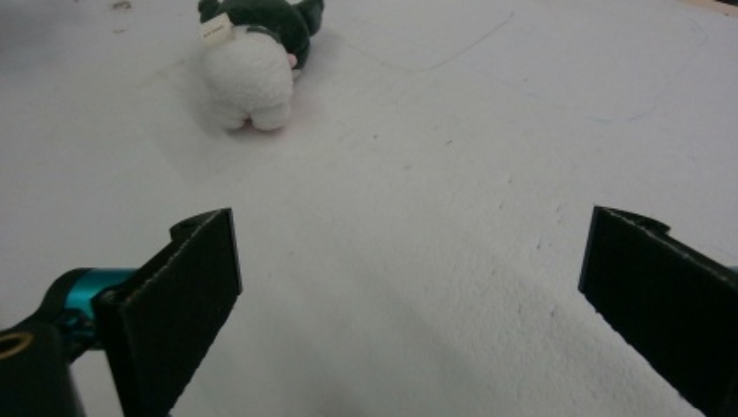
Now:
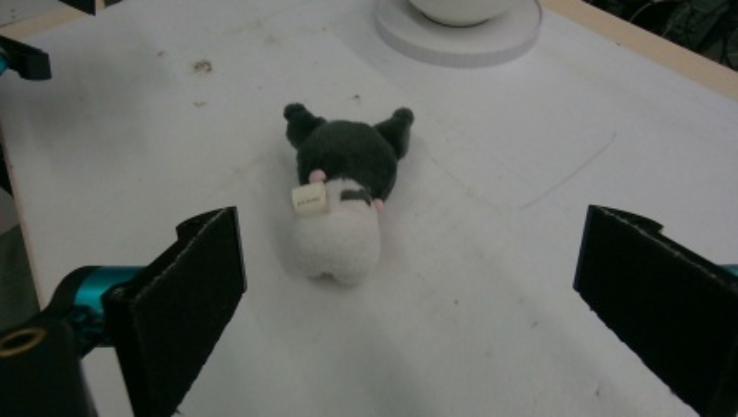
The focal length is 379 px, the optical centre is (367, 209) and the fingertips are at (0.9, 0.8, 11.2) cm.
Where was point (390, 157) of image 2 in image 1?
[300, 21]
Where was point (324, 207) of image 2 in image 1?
[230, 35]
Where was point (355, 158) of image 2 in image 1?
[263, 12]
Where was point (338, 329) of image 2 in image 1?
[261, 167]
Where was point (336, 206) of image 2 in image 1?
[242, 36]
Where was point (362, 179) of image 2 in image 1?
[271, 27]
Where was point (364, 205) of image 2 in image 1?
[272, 40]
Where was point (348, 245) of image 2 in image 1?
[257, 66]
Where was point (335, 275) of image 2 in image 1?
[252, 118]
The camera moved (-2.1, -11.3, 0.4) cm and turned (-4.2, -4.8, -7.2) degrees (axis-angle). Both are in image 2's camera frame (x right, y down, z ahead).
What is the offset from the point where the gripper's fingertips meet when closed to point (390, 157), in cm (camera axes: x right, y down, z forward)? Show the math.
Same point in image 1: (300, 21)
Lens distortion: small
With the camera's turn undone = (300, 21) rotated by (4.2, 4.8, 7.2) degrees = (357, -18)
Shift in y = -18 - 157 = -175 px
Pixels from centre = -18 - 209 = -227 px
Depth = (focal length * move down - pixels from centre * move ahead) / shift = (379 * (-11.3) - (-227) * 0.4) / (-175) = (-4282.7 - (-90.8)) / (-175) = -4191.9 / (-175) = 24.0 cm
Right of the camera = (x - centre x) * depth / focal length = (390 - 367) * 24.0 / 379 = 1.5 cm
Down from the camera = (y - centre y) * depth / focal length = (157 - 209) * 24.0 / 379 = -3.3 cm
From the fingertips = (right, down, depth) - fingertips = (1.5, -3.3, 24.0) - (0.9, 0.8, 11.2) = (0.6, -4.1, 12.8) cm
Would the fingertips close on that exact spot? no
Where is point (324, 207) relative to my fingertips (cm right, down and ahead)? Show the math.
Same point in image 1: (230, 35)
Lens distortion: small
With the camera's turn undone = (230, 35) rotated by (4.2, 4.8, 7.2) degrees = (285, -9)
Shift in y = -9 - 207 = -216 px
Pixels from centre = -9 - 209 = -218 px
Depth = (focal length * move down - pixels from centre * move ahead) / shift = (379 * (-11.3) - (-218) * 0.4) / (-216) = (-4282.7 - (-87.2)) / (-216) = -4195.5 / (-216) = 19.4 cm
Right of the camera = (x - centre x) * depth / focal length = (324 - 367) * 19.4 / 379 = -2.2 cm
Down from the camera = (y - centre y) * depth / focal length = (207 - 209) * 19.4 / 379 = -0.1 cm
From the fingertips = (right, down, depth) - fingertips = (-2.2, -0.1, 19.4) - (0.9, 0.8, 11.2) = (-3.1, -0.9, 8.2) cm
Would the fingertips close on that exact spot? no
